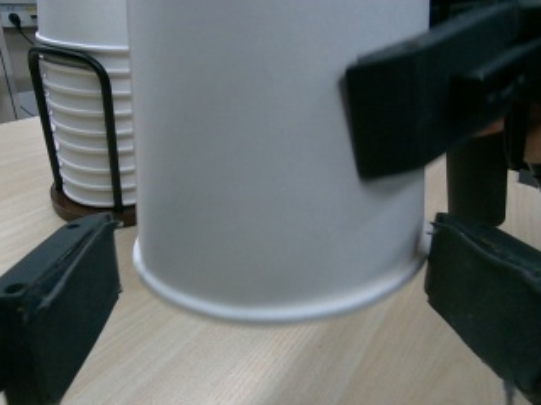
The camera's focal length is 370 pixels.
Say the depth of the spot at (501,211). Roughly 17.9 cm from the viewpoint.
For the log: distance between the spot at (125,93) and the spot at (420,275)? I'd say 24.9 cm.
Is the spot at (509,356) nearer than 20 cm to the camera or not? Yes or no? Yes.
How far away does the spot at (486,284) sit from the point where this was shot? About 7.8 cm.
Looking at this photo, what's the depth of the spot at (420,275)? Roughly 28.2 cm.
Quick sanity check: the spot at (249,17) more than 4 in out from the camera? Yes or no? No.
